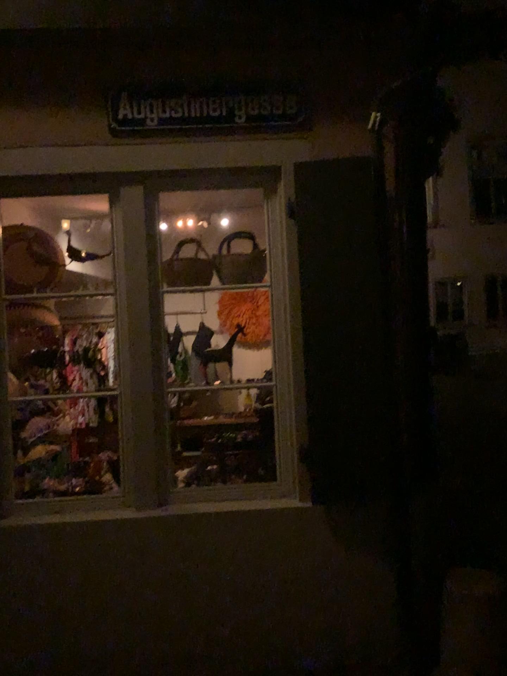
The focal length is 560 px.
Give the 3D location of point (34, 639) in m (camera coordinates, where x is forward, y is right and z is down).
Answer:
(2.47, -0.96, 1.35)

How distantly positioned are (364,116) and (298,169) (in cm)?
40

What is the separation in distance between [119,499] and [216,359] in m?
0.78

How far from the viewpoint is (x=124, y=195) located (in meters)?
2.57

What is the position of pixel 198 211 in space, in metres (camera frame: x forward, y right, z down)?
(4.19, -0.40, -0.89)

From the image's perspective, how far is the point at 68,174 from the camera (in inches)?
101

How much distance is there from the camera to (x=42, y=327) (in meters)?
2.96

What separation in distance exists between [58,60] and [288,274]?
4.57 ft

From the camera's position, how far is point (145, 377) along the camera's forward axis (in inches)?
102

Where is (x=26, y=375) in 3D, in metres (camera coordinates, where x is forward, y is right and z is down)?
(2.73, -1.09, 0.21)

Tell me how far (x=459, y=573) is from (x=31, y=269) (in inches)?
108

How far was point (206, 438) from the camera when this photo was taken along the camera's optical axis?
2707 mm

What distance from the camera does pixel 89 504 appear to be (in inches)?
101

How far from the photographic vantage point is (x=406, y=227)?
262 centimetres

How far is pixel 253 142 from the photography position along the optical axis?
2.58 metres

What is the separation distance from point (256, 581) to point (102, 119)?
2.19 m

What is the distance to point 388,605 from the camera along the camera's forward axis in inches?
99.9

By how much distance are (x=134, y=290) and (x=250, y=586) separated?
143 centimetres
